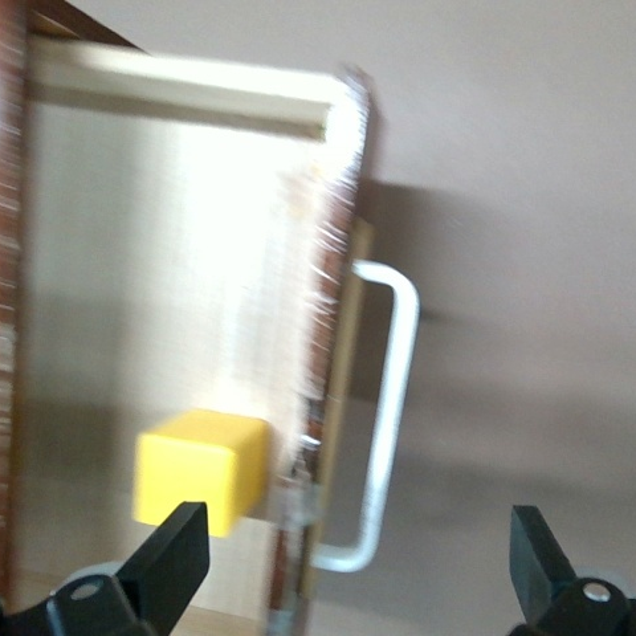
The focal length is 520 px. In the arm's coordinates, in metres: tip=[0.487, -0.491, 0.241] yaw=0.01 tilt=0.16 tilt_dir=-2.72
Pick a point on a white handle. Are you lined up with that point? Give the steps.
White handle: pixel (330, 557)
Spot straight below the gripper: (426, 353)
Gap right in the picture ≈ -0.040 m
Gap up in the picture ≈ -0.082 m
Picture right, in the arm's axes = (cos(yaw), sin(yaw)) = (cos(0.01), sin(0.01)) = (1.000, 0.010)
Picture up, in the arm's axes = (-sin(yaw), cos(yaw)) = (-0.010, 1.000)
Move = gap right × picture right + gap up × picture up = -0.040 × (1.000, 0.010) + (-0.082) × (-0.010, 1.000) = (-0.039, -0.082) m
Target = tip + move = (0.487, -0.491) + (-0.039, -0.082) = (0.448, -0.573) m
Length of the move = √((-0.039)² + (-0.082)²) = 0.091 m
Lined up (within 0.02 m)? 0.091 ≥ 0.02, so no
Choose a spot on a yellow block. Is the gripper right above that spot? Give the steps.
Yellow block: pixel (204, 456)
Spot straight below the gripper: (426, 353)
Gap right in the picture ≈ -0.097 m
Gap up in the picture ≈ -0.017 m
Picture right, in the arm's axes = (cos(yaw), sin(yaw)) = (cos(0.01), sin(0.01)) = (1.000, 0.010)
Picture up, in the arm's axes = (-sin(yaw), cos(yaw)) = (-0.010, 1.000)
Move = gap right × picture right + gap up × picture up = -0.097 × (1.000, 0.010) + (-0.017) × (-0.010, 1.000) = (-0.097, -0.018) m
Target = tip + move = (0.487, -0.491) + (-0.097, -0.018) = (0.390, -0.509) m
Length of the move = √((-0.097)² + (-0.018)²) = 0.099 m
Lined up (within 0.02 m)? 0.099 ≥ 0.02, so no
